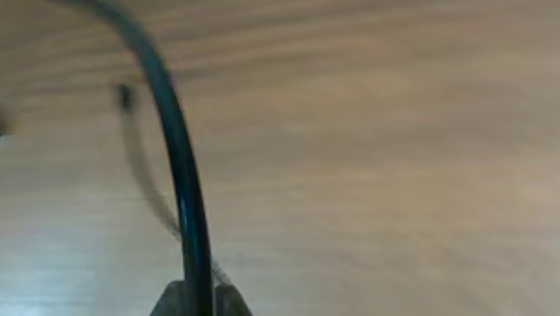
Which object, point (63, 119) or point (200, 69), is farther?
point (63, 119)

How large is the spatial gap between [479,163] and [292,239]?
10.2 cm

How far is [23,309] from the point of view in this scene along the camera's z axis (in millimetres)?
414

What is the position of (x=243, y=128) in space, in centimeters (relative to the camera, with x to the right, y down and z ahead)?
(-2.1, -1.6, 32.6)

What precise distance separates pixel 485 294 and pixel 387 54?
0.121 m

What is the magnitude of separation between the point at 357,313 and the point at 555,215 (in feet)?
0.350

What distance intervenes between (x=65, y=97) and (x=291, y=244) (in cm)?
16.7

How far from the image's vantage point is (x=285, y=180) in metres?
0.324

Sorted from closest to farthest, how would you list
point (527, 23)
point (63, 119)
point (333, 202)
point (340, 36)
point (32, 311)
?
point (527, 23) < point (340, 36) < point (333, 202) < point (63, 119) < point (32, 311)

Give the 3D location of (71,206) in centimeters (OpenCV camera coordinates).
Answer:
(-13.5, 3.1, 38.0)

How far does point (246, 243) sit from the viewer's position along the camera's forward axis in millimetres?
340

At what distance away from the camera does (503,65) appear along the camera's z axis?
0.275m

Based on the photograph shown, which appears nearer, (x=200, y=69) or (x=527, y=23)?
(x=527, y=23)

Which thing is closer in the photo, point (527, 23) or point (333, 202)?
point (527, 23)

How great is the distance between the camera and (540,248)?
0.287 metres

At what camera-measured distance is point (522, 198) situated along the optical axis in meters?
0.285

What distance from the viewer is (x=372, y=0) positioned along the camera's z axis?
0.288 m

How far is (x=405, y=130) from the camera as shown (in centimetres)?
29.6

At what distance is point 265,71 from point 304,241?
92mm

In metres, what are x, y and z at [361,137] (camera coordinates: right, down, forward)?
(0.039, -0.011, 0.305)

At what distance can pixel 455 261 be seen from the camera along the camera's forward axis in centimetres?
30.2

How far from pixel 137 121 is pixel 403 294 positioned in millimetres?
173

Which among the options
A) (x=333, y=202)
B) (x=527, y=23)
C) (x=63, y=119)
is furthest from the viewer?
(x=63, y=119)
